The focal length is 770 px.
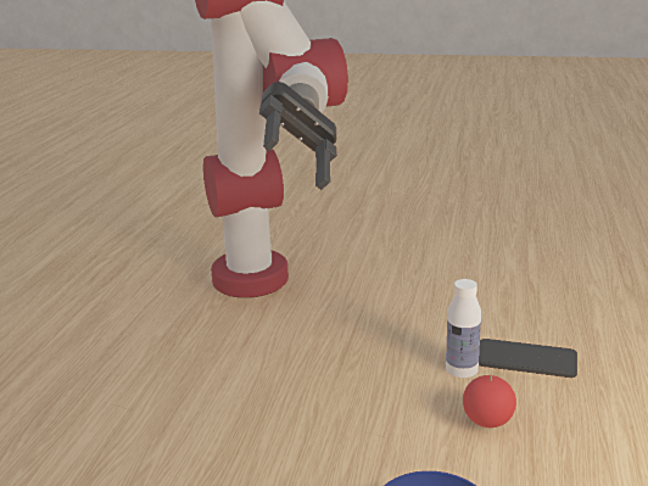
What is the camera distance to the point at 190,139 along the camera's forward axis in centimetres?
218.4

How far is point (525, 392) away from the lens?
1.04 metres

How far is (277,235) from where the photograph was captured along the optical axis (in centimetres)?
155.0

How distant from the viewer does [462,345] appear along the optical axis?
1057 millimetres

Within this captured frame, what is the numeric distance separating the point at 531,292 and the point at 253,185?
50.1cm

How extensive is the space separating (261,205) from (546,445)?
59.5 cm

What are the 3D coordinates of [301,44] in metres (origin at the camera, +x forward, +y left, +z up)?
(1.125, 0.033, 0.292)

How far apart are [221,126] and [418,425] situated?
0.55 metres

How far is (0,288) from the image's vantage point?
1380mm

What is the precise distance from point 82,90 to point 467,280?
83.51 inches

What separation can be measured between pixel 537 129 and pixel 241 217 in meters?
1.19

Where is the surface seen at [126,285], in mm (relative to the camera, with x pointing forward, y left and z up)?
(1372, 351, -76)

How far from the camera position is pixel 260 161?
1245 mm

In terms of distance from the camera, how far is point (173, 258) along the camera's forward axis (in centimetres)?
146.7

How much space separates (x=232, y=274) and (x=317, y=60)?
0.40 meters

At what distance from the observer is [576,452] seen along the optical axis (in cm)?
92.8

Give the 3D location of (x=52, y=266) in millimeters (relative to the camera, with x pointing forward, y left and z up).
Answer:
(1455, 509, -43)

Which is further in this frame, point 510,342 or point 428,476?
point 510,342

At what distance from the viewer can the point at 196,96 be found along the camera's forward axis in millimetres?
2647
